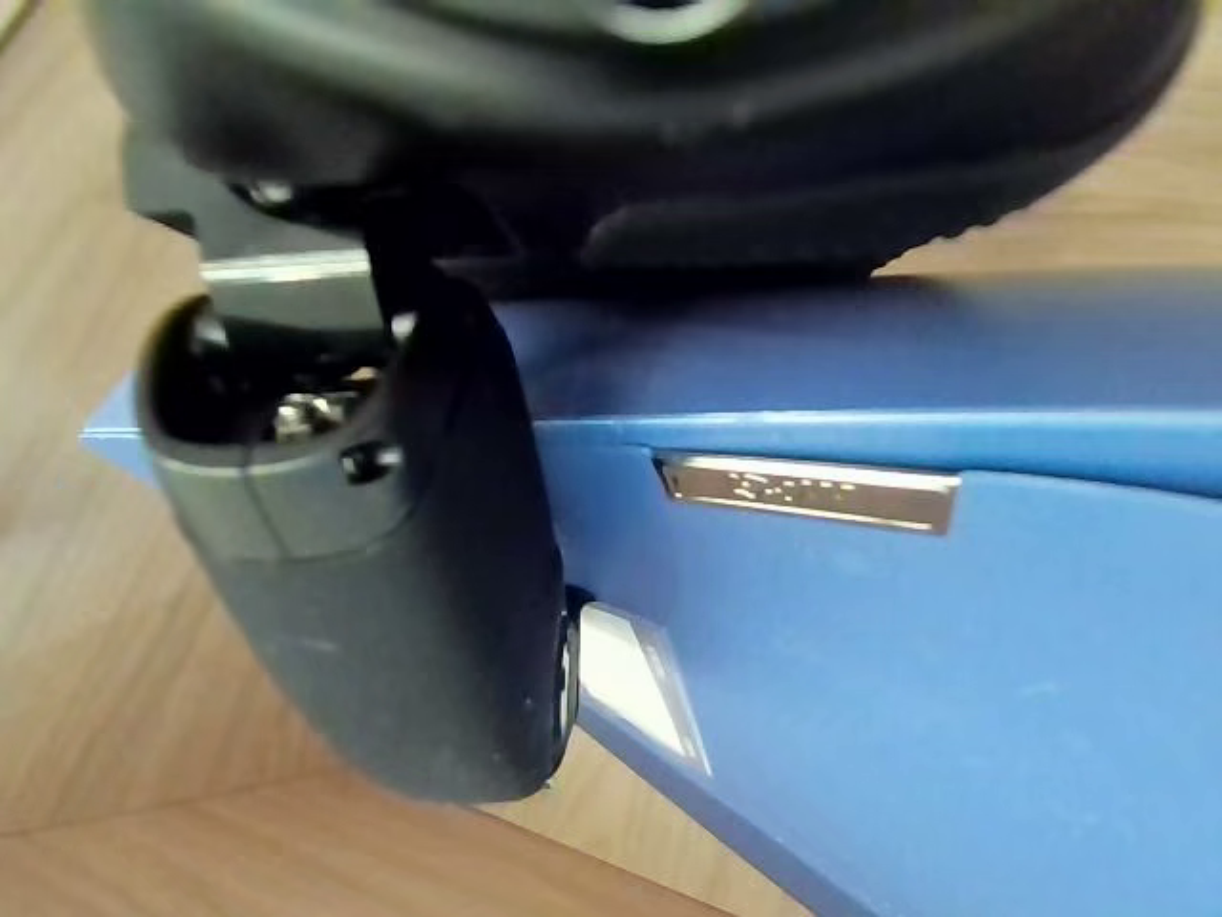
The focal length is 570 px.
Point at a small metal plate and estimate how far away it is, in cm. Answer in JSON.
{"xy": [802, 493], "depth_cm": 6.4}
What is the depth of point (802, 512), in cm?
6.6
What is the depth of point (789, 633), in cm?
8.0
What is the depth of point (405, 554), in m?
0.052
